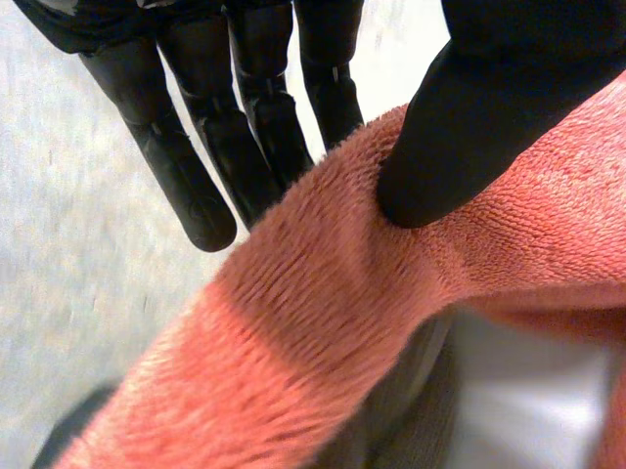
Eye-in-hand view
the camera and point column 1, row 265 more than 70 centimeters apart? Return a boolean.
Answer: false
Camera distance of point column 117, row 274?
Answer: about 54 centimeters
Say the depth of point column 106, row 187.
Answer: about 53 centimeters
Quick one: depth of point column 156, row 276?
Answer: about 56 centimeters
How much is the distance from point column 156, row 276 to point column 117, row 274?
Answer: about 5 centimeters
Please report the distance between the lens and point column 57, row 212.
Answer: about 50 centimeters
